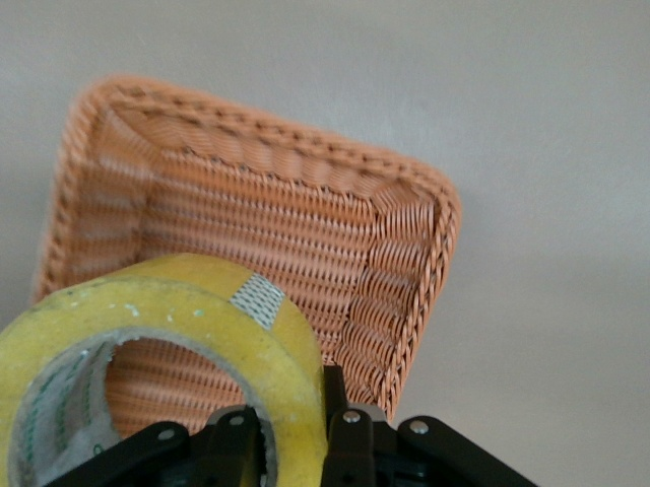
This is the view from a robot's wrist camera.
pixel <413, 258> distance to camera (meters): 0.272
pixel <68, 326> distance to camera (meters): 0.113
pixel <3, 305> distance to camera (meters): 0.292
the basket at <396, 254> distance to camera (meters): 0.285
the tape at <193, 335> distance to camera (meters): 0.116
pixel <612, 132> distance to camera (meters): 0.320
